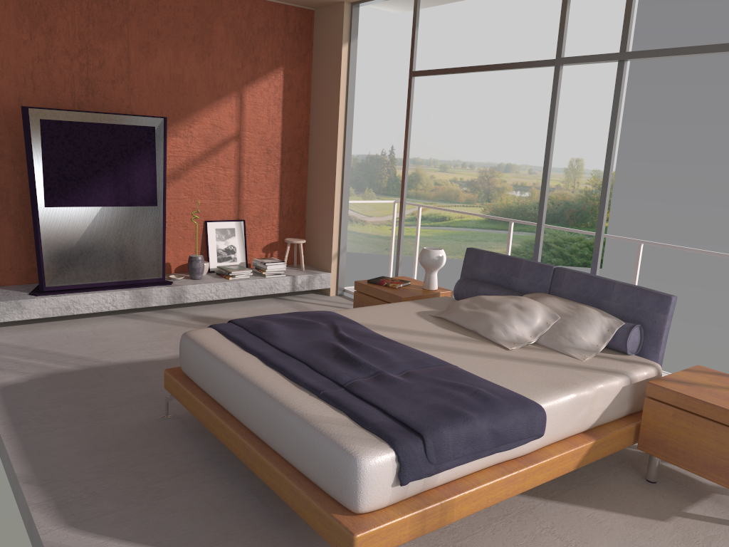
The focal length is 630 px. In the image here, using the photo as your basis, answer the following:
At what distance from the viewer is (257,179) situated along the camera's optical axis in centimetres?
700

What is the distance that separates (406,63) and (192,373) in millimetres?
21066

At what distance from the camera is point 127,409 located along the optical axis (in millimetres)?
3952

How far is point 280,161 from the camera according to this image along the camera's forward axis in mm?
7136

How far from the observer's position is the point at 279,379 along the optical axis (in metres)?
3.06

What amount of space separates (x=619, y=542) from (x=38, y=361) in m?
4.03

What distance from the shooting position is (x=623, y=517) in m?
3.08

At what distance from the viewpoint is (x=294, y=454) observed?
106 inches

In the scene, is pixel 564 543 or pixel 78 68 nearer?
pixel 564 543

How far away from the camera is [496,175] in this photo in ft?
76.9

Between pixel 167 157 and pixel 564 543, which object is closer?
pixel 564 543

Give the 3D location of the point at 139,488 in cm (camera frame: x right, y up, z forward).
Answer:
(-110, -105, 308)

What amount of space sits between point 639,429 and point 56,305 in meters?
4.65

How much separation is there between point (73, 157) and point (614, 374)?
4636mm

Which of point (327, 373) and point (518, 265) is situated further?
point (518, 265)

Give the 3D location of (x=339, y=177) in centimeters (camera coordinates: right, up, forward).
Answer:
(-27, 106, 696)

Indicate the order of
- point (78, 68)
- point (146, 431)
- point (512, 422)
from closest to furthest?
point (512, 422)
point (146, 431)
point (78, 68)

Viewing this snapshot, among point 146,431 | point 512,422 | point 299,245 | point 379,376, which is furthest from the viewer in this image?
point 299,245

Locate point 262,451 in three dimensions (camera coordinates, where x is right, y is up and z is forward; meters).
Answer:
(-0.47, -0.81, 2.87)

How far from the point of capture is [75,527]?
108 inches

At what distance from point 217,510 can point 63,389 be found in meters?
1.84

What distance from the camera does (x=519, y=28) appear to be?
73.6 ft

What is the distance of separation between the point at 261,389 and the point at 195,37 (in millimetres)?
4584
